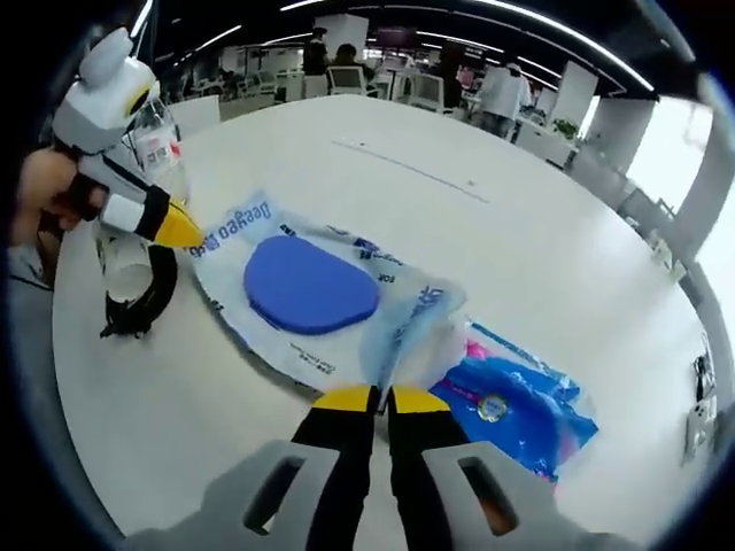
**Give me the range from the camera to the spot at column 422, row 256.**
Roughly 22.2 cm.

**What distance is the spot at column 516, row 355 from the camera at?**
Roughly 16.2 cm.

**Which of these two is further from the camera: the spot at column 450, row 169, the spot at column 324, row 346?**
The spot at column 450, row 169.

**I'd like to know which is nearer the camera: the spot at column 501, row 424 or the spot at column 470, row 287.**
The spot at column 501, row 424.

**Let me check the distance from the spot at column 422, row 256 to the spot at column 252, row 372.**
Roughly 17.1 cm.

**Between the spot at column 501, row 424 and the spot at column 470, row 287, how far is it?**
Roughly 12.2 cm.

